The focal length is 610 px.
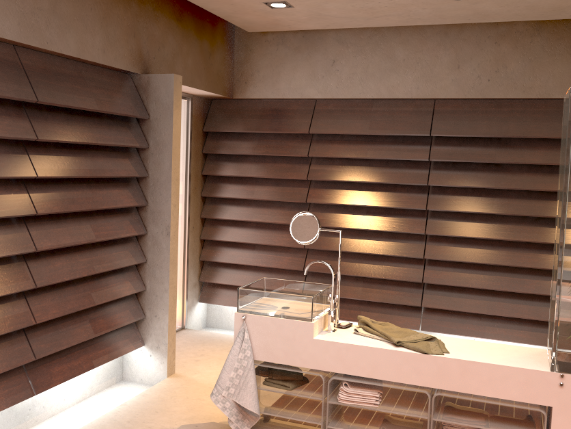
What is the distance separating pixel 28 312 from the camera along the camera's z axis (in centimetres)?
316

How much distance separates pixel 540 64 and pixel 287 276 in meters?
2.57

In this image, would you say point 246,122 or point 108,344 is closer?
point 108,344

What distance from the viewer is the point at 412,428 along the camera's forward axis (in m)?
2.94

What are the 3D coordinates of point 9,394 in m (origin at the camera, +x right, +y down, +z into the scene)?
(-1.38, 0.90, 3.07)

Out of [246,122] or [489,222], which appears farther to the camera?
[246,122]

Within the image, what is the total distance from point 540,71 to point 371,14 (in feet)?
4.32

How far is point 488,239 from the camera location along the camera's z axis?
15.0 ft

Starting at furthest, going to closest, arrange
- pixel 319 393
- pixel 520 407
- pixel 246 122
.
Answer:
1. pixel 246 122
2. pixel 319 393
3. pixel 520 407

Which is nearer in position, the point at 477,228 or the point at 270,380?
the point at 270,380

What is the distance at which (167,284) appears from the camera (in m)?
4.02

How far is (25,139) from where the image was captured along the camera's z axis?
9.94ft

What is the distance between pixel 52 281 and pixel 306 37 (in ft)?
9.41

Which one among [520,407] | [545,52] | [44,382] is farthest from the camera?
[545,52]

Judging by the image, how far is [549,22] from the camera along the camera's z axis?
170 inches

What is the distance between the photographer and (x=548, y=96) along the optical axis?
4.34 metres

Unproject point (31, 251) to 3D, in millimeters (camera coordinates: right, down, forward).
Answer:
(-1284, 187, 3103)

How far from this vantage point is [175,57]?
4.37 metres

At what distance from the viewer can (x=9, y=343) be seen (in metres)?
3.09

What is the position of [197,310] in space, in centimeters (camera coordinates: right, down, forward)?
(-78, 85, 544)

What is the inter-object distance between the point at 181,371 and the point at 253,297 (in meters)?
1.43

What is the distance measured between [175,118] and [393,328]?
1971mm

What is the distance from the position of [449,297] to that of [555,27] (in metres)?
2.13
